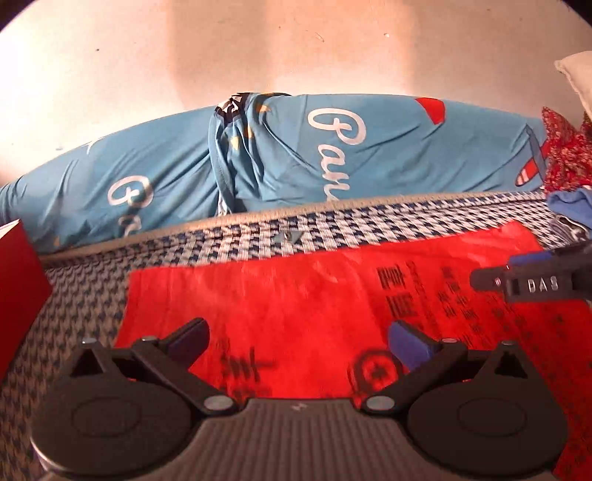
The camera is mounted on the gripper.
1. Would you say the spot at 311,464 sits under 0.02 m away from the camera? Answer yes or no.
no
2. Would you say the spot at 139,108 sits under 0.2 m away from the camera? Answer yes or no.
no
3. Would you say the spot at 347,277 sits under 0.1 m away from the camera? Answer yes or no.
no
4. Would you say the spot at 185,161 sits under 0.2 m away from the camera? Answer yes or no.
no
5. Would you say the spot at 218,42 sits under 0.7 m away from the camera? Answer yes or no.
yes
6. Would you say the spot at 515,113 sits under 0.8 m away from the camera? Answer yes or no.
yes
